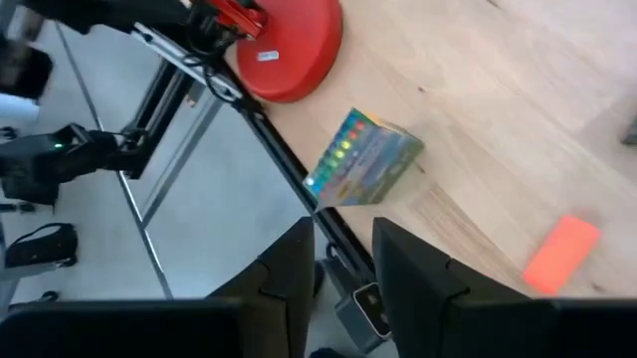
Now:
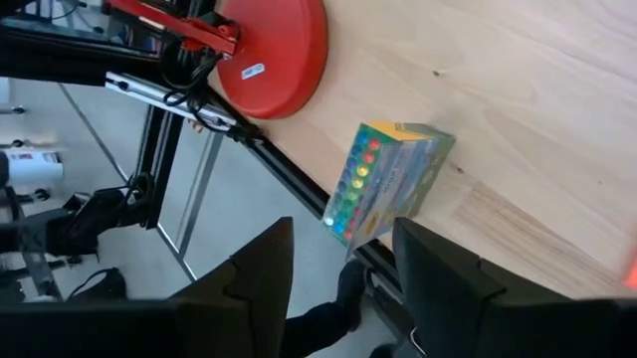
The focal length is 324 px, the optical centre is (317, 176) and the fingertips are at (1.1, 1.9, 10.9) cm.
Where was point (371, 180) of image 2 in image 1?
[351, 153]
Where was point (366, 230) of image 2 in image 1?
[338, 194]
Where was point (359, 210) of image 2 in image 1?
[336, 176]
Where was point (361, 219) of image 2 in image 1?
[336, 183]
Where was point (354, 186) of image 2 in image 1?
[337, 155]
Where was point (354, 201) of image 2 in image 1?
[334, 168]
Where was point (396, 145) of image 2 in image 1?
[376, 129]
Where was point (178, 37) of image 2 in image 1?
[213, 9]
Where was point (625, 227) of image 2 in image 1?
[533, 235]
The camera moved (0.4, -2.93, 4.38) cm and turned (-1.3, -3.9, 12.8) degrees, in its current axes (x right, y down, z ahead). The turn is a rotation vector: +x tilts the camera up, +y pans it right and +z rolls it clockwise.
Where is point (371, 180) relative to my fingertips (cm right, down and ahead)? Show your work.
Same point in image 1: (351, 153)
Lens distortion: small
Without the rotation = (351, 153) rotated by (1.3, 3.9, -12.8) degrees = (367, 136)
Disparity in y = 136 − 180 = -44 px
Pixels from centre = 136 − 176 = -40 px
Depth = (focal length × move down − pixels from centre × move ahead) / disparity = (324 × (-2.93) − (-40) × 4.38) / (-44) = (-949.32 − (-175.2)) / (-44) = -774.12 / (-44) = 17.6 cm
Right of the camera = (x − centre x) × depth / focal length = (371 − 317) × 17.6 / 324 = 2.9 cm
Down from the camera = (y − centre y) × depth / focal length = (180 − 176) × 17.6 / 324 = 0.2 cm
Offset = (right, down, depth) − fingertips = (2.9, 0.2, 17.6) − (1.1, 1.9, 10.9) = (1.8, -1.7, 6.7) cm
Would closing now pinch that exact spot? no
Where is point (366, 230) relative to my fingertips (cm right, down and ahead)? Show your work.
Same point in image 1: (338, 194)
Lens distortion: small
Without the rotation = (338, 194) rotated by (1.3, 3.9, -12.8) degrees = (363, 179)
Disparity in y = 179 − 230 = -51 px
Pixels from centre = 179 − 176 = 3 px
Depth = (focal length × move down − pixels from centre × move ahead) / disparity = (324 × (-2.93) − 3 × 4.38) / (-51) = (-949.32 − 13.14) / (-51) = -962.46 / (-51) = 18.9 cm
Right of the camera = (x − centre x) × depth / focal length = (366 − 317) × 18.9 / 324 = 2.9 cm
Down from the camera = (y − centre y) × depth / focal length = (230 − 176) × 18.9 / 324 = 3.1 cm
Offset = (right, down, depth) − fingertips = (2.9, 3.1, 18.9) − (1.1, 1.9, 10.9) = (1.8, 1.2, 8.0) cm
Would closing now pinch that exact spot? no
